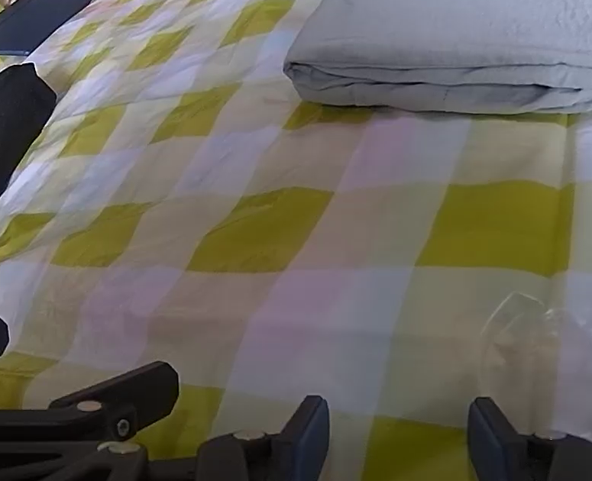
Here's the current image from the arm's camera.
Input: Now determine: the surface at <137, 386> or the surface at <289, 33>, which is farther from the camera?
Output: the surface at <289, 33>
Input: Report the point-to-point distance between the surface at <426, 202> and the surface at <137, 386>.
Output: approximately 13.7 centimetres
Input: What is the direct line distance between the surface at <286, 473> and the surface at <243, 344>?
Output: approximately 12.1 centimetres
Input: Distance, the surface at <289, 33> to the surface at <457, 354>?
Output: approximately 30.8 centimetres
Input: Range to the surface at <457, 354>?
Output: approximately 16.8 centimetres
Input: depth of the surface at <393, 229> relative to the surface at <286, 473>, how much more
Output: approximately 13.8 centimetres
